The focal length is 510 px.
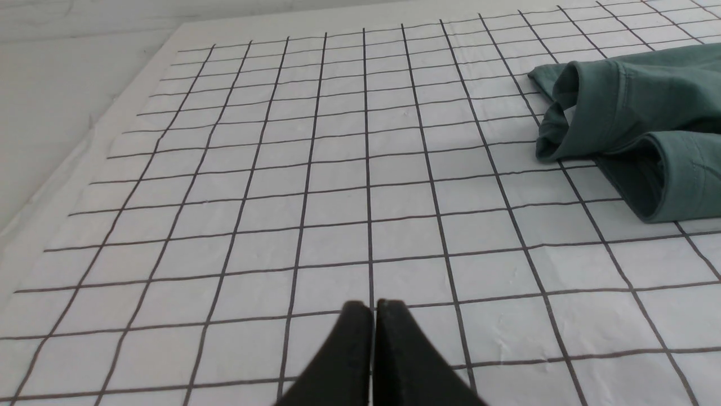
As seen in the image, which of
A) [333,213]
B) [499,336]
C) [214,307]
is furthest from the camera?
[333,213]

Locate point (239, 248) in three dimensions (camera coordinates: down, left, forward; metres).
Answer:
(0.027, 0.084, 0.348)

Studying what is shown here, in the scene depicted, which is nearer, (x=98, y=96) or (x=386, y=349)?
(x=386, y=349)

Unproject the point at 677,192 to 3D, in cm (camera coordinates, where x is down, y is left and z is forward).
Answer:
(-1.0, -18.3, 29.6)

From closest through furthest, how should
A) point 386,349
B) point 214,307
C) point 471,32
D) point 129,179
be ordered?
1. point 386,349
2. point 214,307
3. point 129,179
4. point 471,32

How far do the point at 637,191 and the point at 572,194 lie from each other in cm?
4.0

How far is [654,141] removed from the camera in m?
0.305

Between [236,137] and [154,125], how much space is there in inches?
3.88

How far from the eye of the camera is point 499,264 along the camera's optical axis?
31.0 cm

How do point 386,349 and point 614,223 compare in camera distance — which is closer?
point 386,349

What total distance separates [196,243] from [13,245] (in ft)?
0.473

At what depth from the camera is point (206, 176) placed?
0.422 meters

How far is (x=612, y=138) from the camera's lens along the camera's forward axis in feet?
1.129

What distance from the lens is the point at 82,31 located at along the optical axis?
2.602 feet

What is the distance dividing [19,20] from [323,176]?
682 mm

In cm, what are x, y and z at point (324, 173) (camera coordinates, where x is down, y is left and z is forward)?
(-2.9, 3.1, 40.8)

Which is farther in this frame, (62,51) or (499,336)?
(62,51)

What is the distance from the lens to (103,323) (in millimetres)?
309

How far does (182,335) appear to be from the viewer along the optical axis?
0.295m

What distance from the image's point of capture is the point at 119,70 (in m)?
0.663

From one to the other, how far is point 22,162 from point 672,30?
26.61 inches

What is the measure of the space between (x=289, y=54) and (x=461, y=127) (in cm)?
26.7

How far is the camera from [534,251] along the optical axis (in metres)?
0.315
